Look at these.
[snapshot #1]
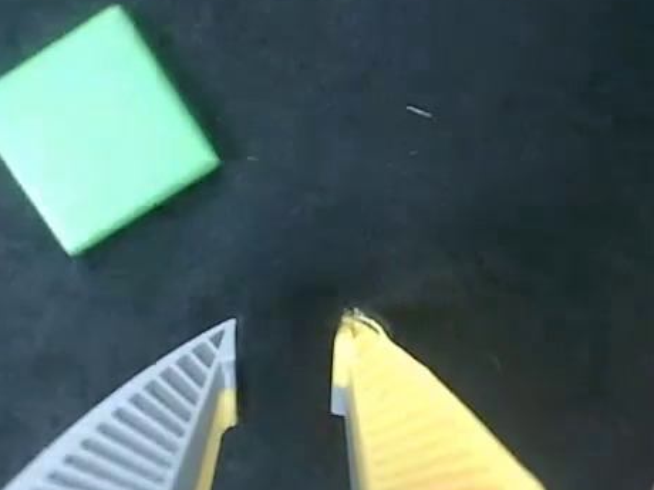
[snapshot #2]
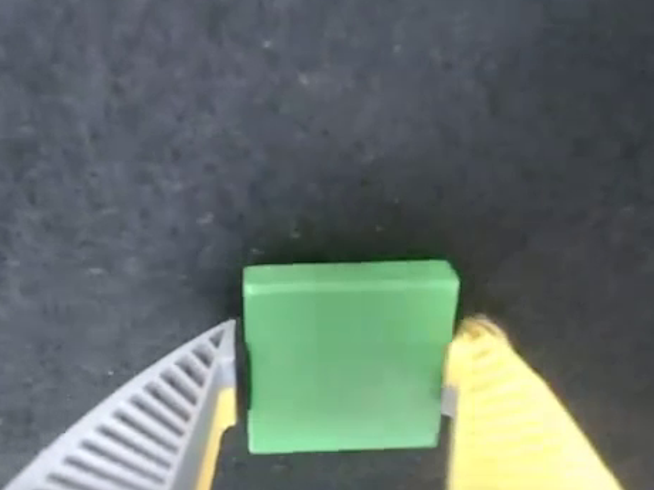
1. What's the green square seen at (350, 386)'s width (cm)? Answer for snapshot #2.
The green square seen at (350, 386) has a width of 3.3cm.
